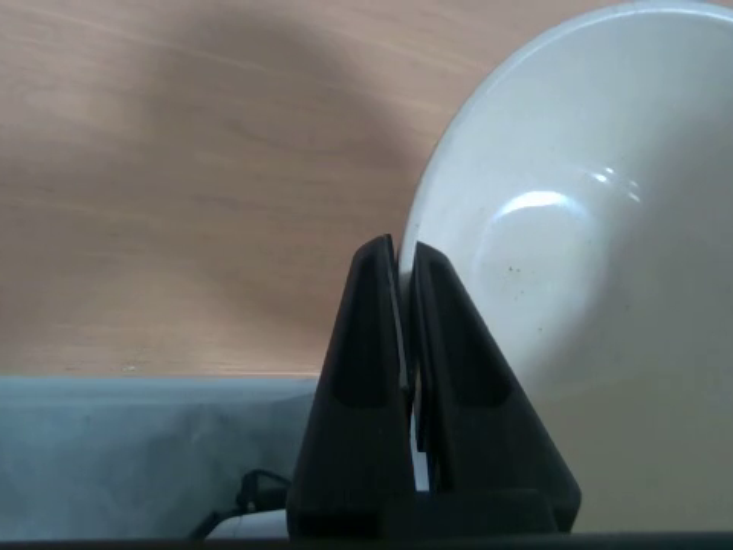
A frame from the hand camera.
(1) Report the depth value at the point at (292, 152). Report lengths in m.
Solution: 0.227 meters.
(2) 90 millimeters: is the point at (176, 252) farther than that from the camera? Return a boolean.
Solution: True
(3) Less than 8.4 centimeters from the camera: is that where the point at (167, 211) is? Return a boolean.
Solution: False
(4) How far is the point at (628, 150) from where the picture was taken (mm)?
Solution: 173 millimeters.
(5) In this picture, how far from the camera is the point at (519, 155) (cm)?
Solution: 16.6 centimeters.
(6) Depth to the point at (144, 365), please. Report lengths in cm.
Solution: 18.3 centimeters.
